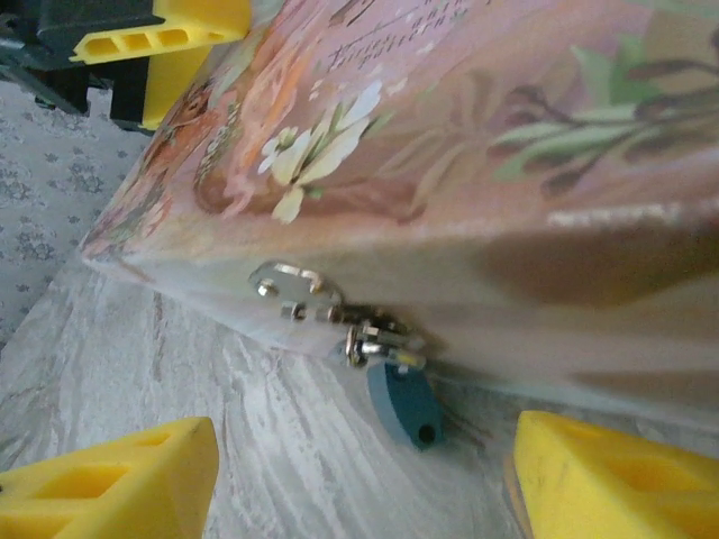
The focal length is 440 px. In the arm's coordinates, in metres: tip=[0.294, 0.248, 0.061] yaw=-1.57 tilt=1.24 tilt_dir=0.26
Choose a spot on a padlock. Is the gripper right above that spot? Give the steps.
Padlock: pixel (403, 405)
Spot straight below the gripper: (464, 481)
Error right in the image ≈ -0.003 m
Error up in the image ≈ 0.015 m
Image right, in the arm's axes = (cos(yaw), sin(yaw)) = (cos(-1.57), sin(-1.57)) = (0.001, -1.000)
Image up, in the arm's axes = (-sin(yaw), cos(yaw)) = (1.000, 0.001)
Move = error right * image right + error up * image up = -0.003 * (0.001, -1.000) + 0.015 * (1.000, 0.001) = (0.015, 0.003) m
New position = tip + move = (0.294, 0.248) + (0.015, 0.003) = (0.309, 0.251) m
Distance to move = sqrt(0.015^2 + 0.003^2) = 0.015 m
Lined up (within 0.02 m)? 0.015 < 0.02, so yes
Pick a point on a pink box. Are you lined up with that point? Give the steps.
Pink box: pixel (473, 135)
Spot straight below the gripper: (464, 481)
Error right in the image ≈ 0.049 m
Error up in the image ≈ 0.017 m
Image right, in the arm's axes = (cos(yaw), sin(yaw)) = (cos(-1.57), sin(-1.57)) = (0.001, -1.000)
Image up, in the arm's axes = (-sin(yaw), cos(yaw)) = (1.000, 0.001)
Move = error right * image right + error up * image up = 0.049 * (0.001, -1.000) + 0.017 * (1.000, 0.001) = (0.017, -0.049) m
New position = tip + move = (0.294, 0.248) + (0.017, -0.049) = (0.311, 0.199) m
Distance to move = sqrt(0.017^2 + (-0.049)^2) = 0.052 m
Lined up (within 0.02 m)? 0.052 >= 0.02, so no
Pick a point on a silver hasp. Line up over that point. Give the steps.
Silver hasp: pixel (298, 285)
Spot straight below the gripper: (464, 481)
Error right in the image ≈ 0.006 m, after correcting for the viewing angle (in raw pixels, the point is left of the landing spot)
Error up in the image ≈ 0.020 m
Image right, in the arm's axes = (cos(yaw), sin(yaw)) = (cos(-1.57), sin(-1.57)) = (0.001, -1.000)
Image up, in the arm's axes = (-sin(yaw), cos(yaw)) = (1.000, 0.001)
Move = error right * image right + error up * image up = 0.006 * (0.001, -1.000) + 0.020 * (1.000, 0.001) = (0.020, -0.006) m
New position = tip + move = (0.294, 0.248) + (0.020, -0.006) = (0.314, 0.242) m
Distance to move = sqrt(0.020^2 + (-0.006)^2) = 0.021 m
Lined up to begin with (within 0.02 m)? 0.021 >= 0.02, so no
